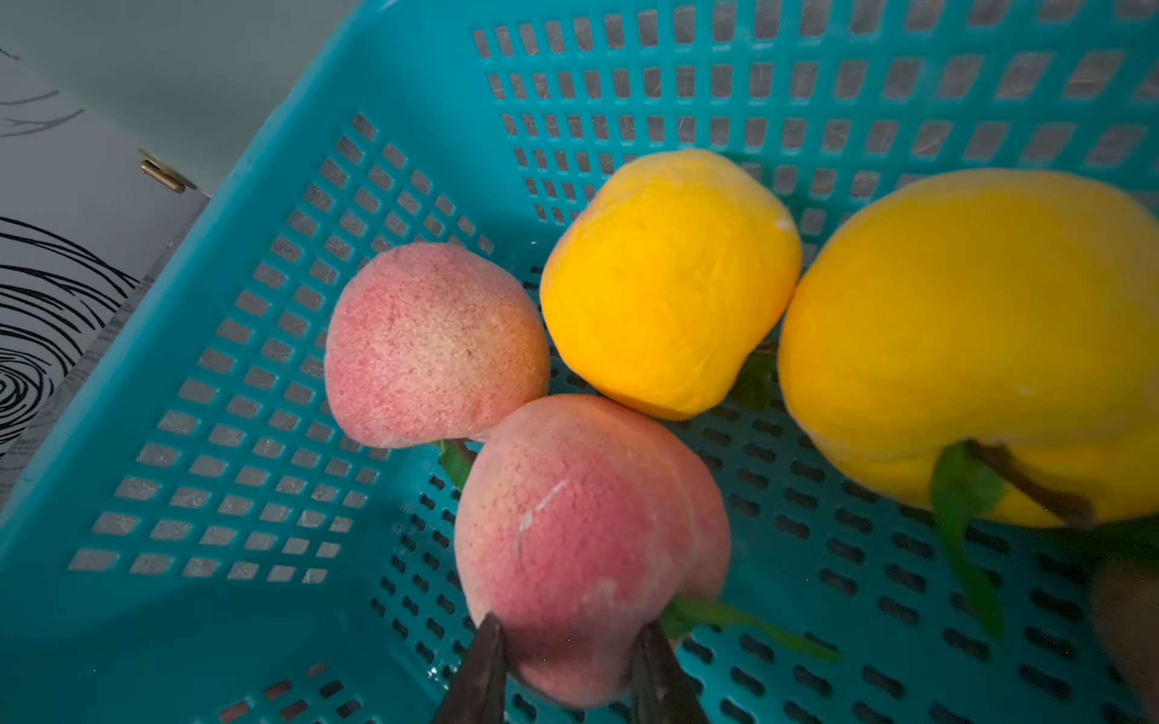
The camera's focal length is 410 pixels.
### Planning a pinch grasp on the pink peach: how wide is it, in centimeters?
It's about 5.7 centimetres across.

### What's the camera depth reading for the teal basket, in centimeters?
About 13.4 centimetres from the camera.

